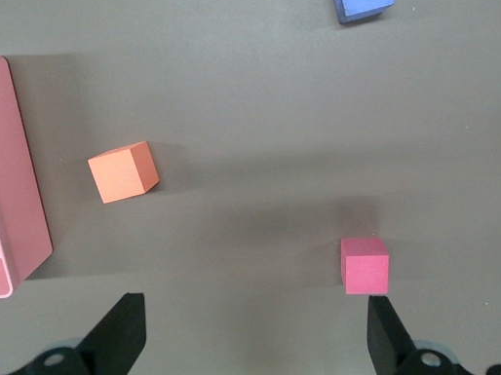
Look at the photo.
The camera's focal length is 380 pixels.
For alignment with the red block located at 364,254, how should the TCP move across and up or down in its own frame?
Right: 0.124 m, down: 0.099 m.
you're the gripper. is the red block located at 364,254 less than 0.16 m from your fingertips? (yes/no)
No.
